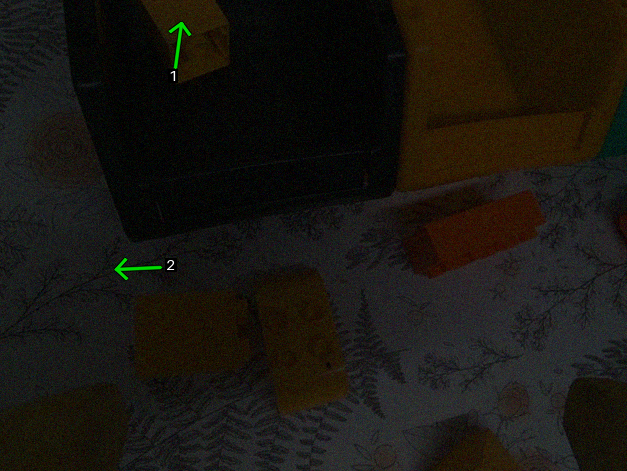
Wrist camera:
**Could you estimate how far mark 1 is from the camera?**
around 210 mm

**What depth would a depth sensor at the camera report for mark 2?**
around 208 mm

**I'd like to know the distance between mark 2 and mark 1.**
around 118 mm

